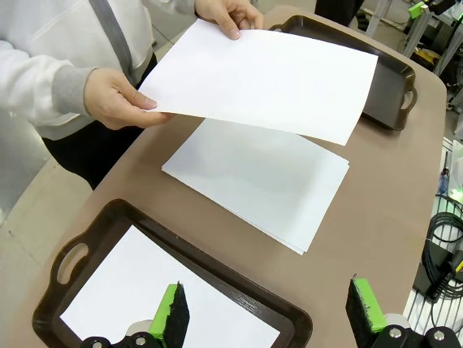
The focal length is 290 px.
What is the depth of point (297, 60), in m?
0.38
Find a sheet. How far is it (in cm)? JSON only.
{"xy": [273, 178], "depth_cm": 53.5}
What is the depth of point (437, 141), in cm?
63.3
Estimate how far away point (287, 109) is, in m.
0.34
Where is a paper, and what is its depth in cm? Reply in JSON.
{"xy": [282, 81], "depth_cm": 36.3}
